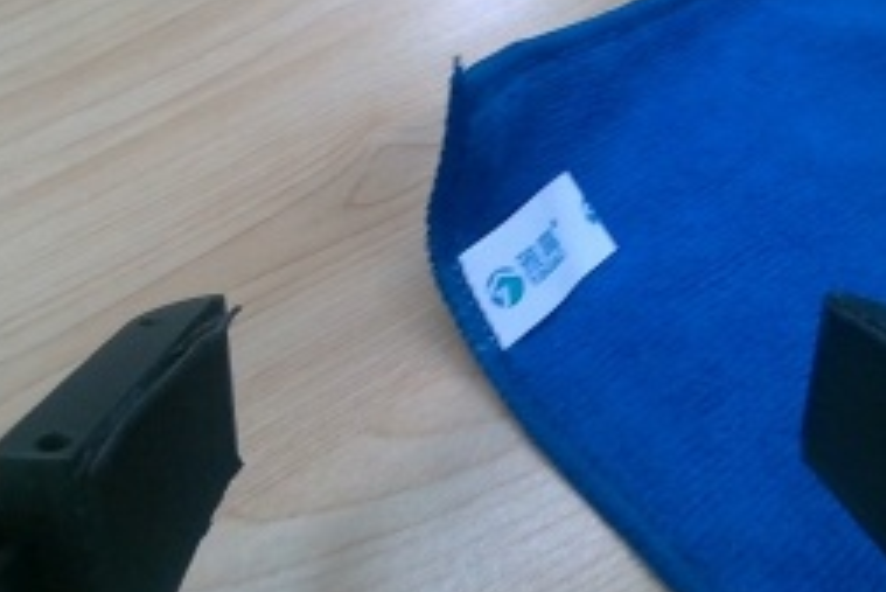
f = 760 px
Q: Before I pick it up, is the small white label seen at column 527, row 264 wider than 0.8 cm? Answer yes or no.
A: yes
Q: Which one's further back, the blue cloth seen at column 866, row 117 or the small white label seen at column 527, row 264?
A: the blue cloth
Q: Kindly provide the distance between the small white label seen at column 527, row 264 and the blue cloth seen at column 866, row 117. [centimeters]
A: approximately 9.6 cm
